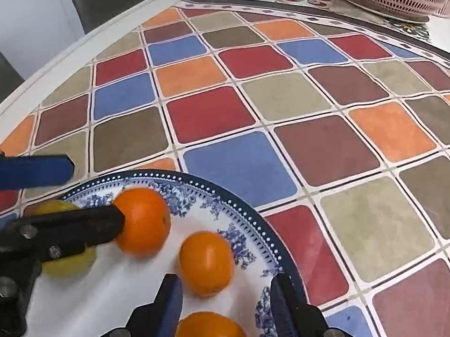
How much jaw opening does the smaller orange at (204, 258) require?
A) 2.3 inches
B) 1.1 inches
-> B)
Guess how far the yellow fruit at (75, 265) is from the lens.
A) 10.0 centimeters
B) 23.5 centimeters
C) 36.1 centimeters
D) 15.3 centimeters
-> D)
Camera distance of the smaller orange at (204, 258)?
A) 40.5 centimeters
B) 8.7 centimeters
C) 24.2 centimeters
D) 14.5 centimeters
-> D)
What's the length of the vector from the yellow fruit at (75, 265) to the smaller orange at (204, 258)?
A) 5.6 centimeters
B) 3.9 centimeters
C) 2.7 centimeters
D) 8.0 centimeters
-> D)
